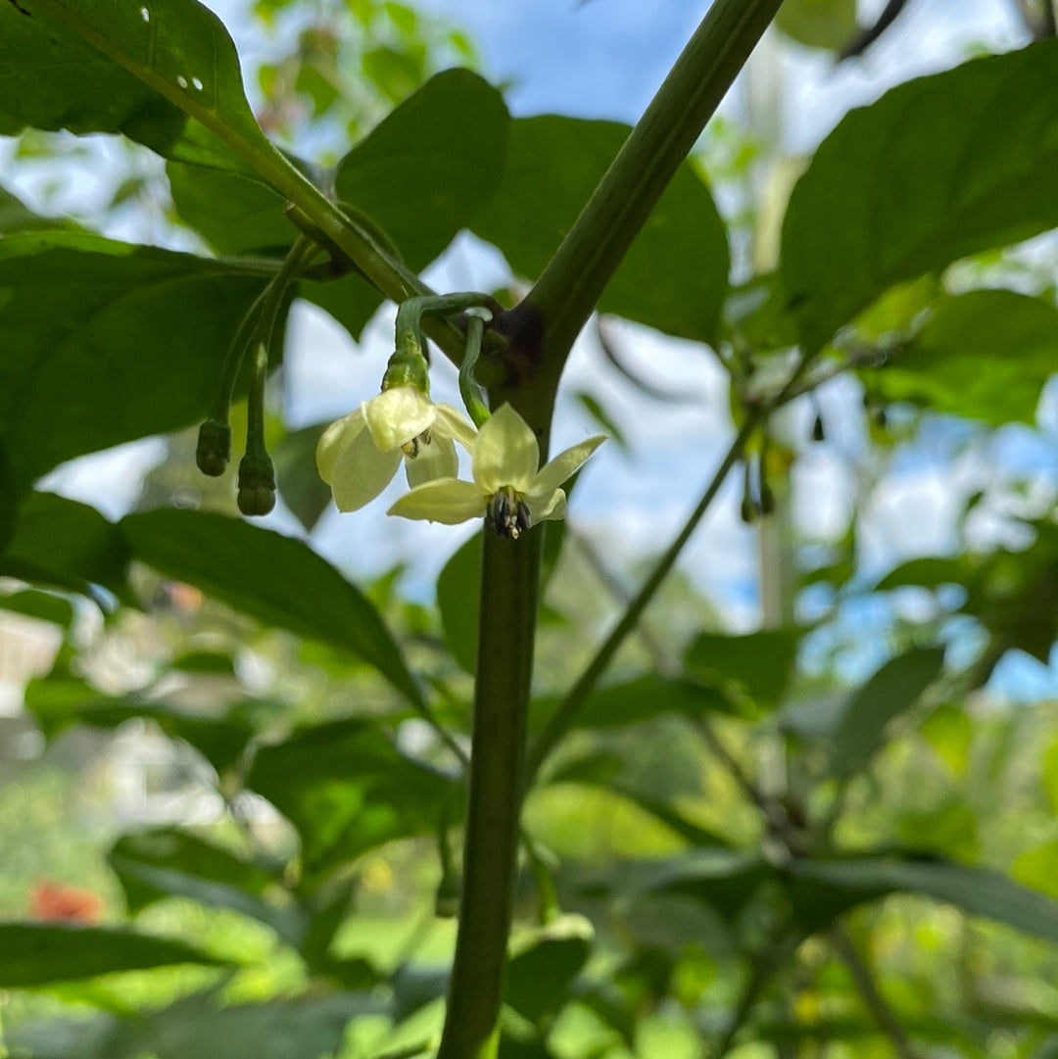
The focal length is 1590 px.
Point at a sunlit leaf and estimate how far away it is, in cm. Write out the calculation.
Pixel: (657, 254)
Edge pixels: (507, 157), (721, 299)
Size in pixels = sqrt((721 - 507)^2 + (299 - 157)^2) = 257 px
Physical size ≈ 3.9 cm
Distance = focal length * physical size / size in pixels = 1590 * 3.9 / 257 = 24.1 cm
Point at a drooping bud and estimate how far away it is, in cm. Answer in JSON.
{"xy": [257, 484], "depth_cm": 19.1}
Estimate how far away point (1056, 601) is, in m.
0.341
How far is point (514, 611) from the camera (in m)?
0.189
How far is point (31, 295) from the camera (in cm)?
21.0
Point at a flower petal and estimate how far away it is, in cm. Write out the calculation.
Pixel: (442, 502)
Edge pixels: (387, 511), (484, 499)
Size in pixels = sqrt((484 - 387)^2 + (511 - 499)^2) = 98 px
Physical size ≈ 1.1 cm
Distance = focal length * physical size / size in pixels = 1590 * 1.1 / 98 = 17.8 cm
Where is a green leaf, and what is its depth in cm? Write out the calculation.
Pixel: (269, 583)
Edge pixels: (131, 514), (419, 693)
Size in pixels = sqrt((419 - 131)^2 + (693 - 514)^2) = 339 px
Physical size ≈ 5.0 cm
Distance = focal length * physical size / size in pixels = 1590 * 5.0 / 339 = 23.5 cm
